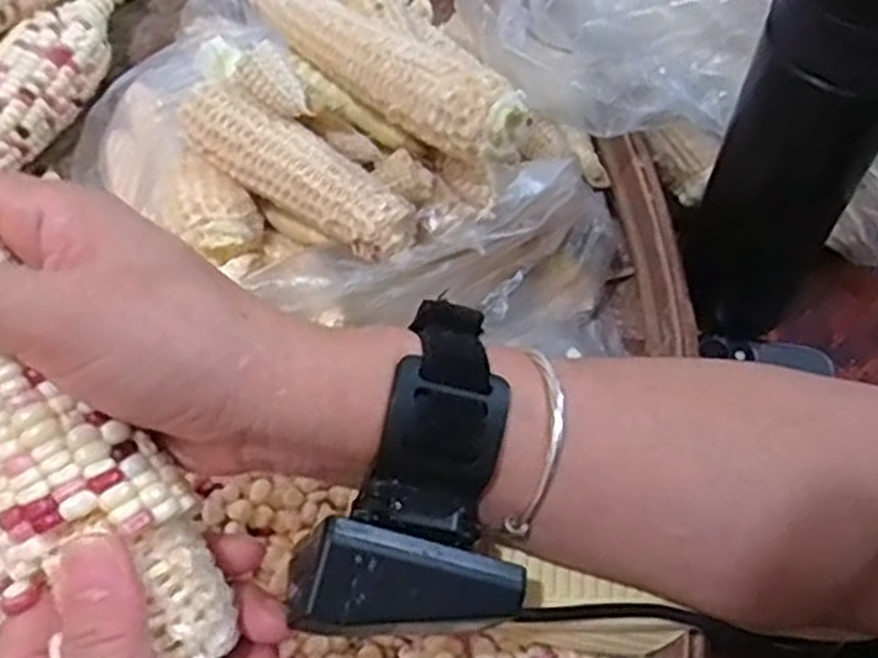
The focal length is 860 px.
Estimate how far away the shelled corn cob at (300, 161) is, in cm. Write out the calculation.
Opposite edges: (185, 106), (412, 240)
True size: about 11.4 cm
Size in the image = sqrt((412 - 185)^2 + (240 - 106)^2) = 264 px
Depth = focal length * true size / size in the image = 860 * 11.4 / 264 = 37.1 cm
